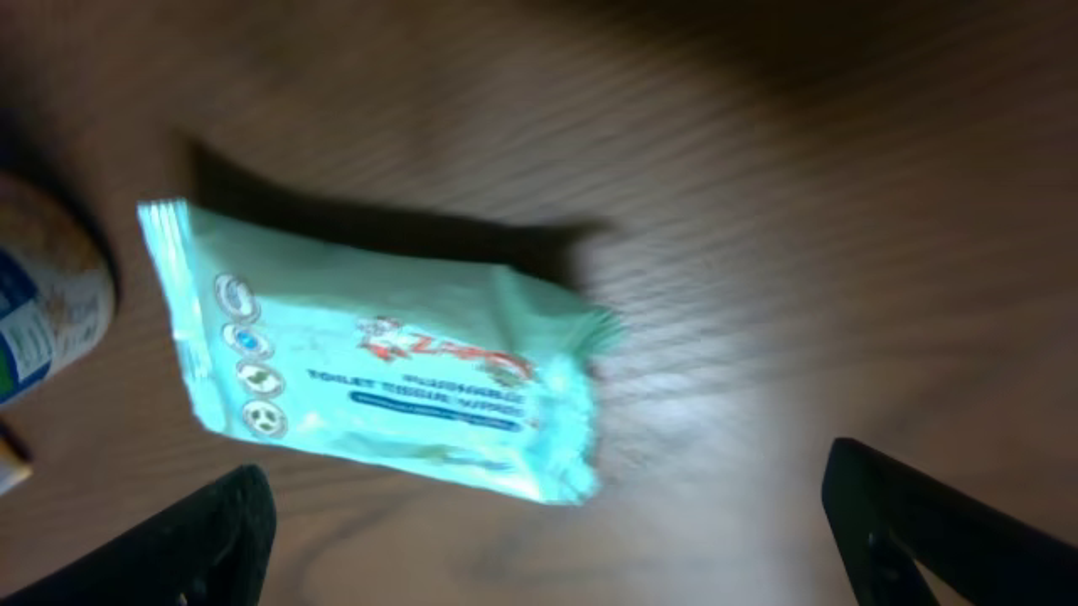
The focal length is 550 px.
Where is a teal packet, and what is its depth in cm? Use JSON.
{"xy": [376, 359], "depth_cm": 14.7}
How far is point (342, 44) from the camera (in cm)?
13.5
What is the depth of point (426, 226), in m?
0.15
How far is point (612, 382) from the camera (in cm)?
17.1
